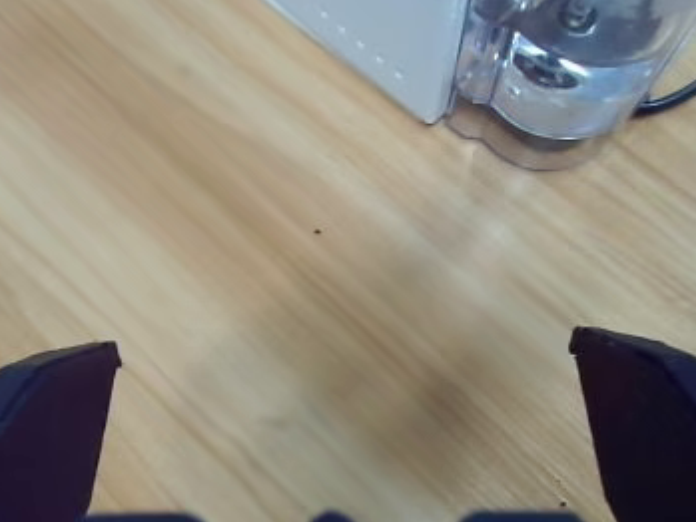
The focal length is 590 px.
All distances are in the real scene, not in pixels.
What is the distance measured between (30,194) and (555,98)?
0.24 m

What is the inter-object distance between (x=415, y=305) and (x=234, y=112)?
5.26 inches

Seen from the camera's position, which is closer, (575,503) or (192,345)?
(575,503)

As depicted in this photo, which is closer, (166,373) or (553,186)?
(166,373)

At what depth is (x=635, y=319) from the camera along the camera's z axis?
262 millimetres

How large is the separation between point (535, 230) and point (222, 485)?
0.593 feet

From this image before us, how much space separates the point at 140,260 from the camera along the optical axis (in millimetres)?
281

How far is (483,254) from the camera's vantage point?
0.28 metres

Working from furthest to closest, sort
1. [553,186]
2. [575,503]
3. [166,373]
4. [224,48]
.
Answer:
[224,48], [553,186], [166,373], [575,503]

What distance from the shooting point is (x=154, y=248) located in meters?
0.28

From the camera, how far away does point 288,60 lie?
32.1 centimetres

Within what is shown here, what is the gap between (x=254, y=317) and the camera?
26.8 centimetres

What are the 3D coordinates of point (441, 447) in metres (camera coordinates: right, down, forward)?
(0.040, 0.078, 0.243)

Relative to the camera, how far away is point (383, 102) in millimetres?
309

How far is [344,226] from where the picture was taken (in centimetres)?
28.5

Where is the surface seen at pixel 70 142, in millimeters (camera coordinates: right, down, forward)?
(-138, -58, 307)

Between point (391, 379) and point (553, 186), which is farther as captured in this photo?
point (553, 186)

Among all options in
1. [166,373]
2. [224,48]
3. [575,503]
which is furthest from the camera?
[224,48]

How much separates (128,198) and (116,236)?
0.02m

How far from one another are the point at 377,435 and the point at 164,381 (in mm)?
98

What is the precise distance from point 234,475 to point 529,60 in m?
0.20

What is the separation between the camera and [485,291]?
0.27 metres

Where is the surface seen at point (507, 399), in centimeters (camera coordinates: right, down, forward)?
(6.9, 5.9, 25.0)
